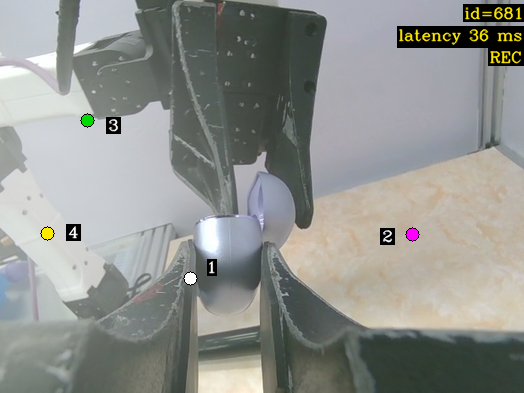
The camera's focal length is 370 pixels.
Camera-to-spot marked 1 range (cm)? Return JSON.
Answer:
{"answer_cm": 10.3}
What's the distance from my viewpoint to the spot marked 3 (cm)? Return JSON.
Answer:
{"answer_cm": 72.2}
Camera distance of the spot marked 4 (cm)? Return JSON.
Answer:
{"answer_cm": 46.7}
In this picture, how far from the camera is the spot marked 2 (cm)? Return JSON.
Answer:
{"answer_cm": 63.0}
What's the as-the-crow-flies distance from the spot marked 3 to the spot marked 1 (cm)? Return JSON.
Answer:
{"answer_cm": 72.3}
